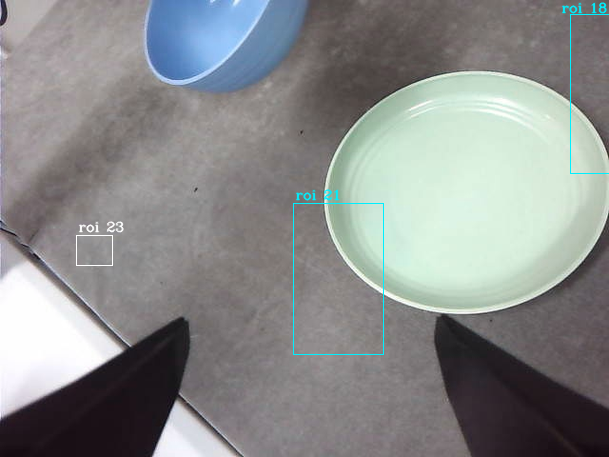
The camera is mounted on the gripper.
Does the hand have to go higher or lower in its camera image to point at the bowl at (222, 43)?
up
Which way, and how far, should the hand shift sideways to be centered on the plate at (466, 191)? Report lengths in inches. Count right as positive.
4.7
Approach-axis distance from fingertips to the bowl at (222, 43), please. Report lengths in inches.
14.0
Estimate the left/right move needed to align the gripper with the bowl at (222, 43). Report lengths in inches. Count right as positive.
-3.4
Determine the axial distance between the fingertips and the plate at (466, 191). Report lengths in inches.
8.7
